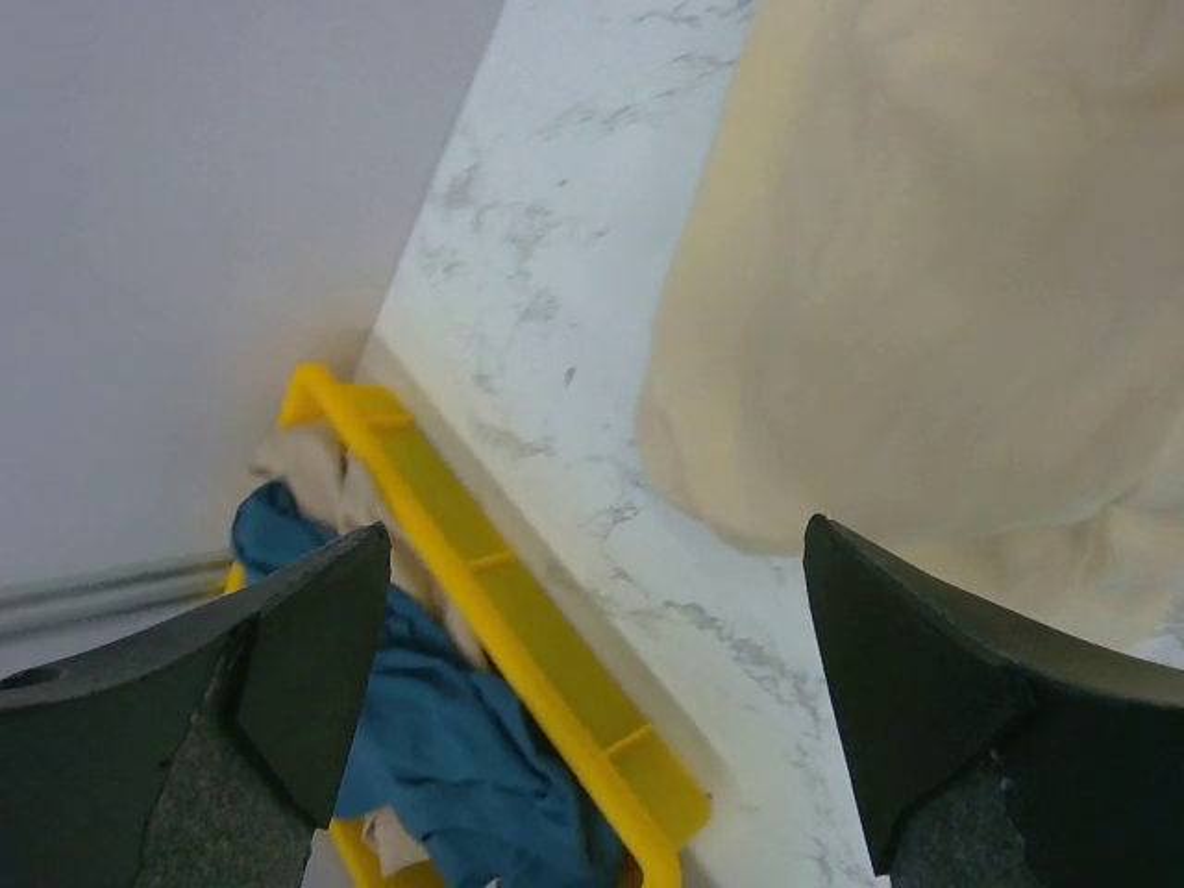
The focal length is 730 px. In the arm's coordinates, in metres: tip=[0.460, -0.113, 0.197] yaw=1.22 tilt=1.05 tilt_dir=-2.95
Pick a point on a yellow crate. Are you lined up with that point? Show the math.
Yellow crate: pixel (605, 740)
Going straight down, the gripper lands at: (911, 479)
Error right in the picture ≈ -0.127 m
Error up in the picture ≈ -0.128 m
Picture right, in the arm's axes = (cos(yaw), sin(yaw)) = (cos(1.22), sin(1.22)) = (0.344, 0.939)
Picture up, in the arm's axes = (-sin(yaw), cos(yaw)) = (-0.939, 0.344)
Move = error right × picture right + error up × picture up = -0.127 × (0.344, 0.939) + (-0.128) × (-0.939, 0.344) = (0.077, -0.163) m
Target = tip + move = (0.460, -0.113) + (0.077, -0.163) = (0.537, -0.276) m
Distance to move = √(0.077² + (-0.163)²) = 0.180 m
Lined up (within 0.02 m)? 0.180 ≥ 0.02, so no
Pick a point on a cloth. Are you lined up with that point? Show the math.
Cloth: pixel (450, 750)
Going straight down, the gripper lands at: (911, 479)
Error right in the picture ≈ -0.194 m
Error up in the picture ≈ -0.139 m
Picture right, in the arm's axes = (cos(yaw), sin(yaw)) = (cos(1.22), sin(1.22)) = (0.344, 0.939)
Picture up, in the arm's axes = (-sin(yaw), cos(yaw)) = (-0.939, 0.344)
Move = error right × picture right + error up × picture up = -0.194 × (0.344, 0.939) + (-0.139) × (-0.939, 0.344) = (0.064, -0.230) m
Target = tip + move = (0.460, -0.113) + (0.064, -0.230) = (0.524, -0.343) m
Distance to move = √(0.064² + (-0.230)²) = 0.239 m
Lined up (within 0.02 m)? 0.239 ≥ 0.02, so no
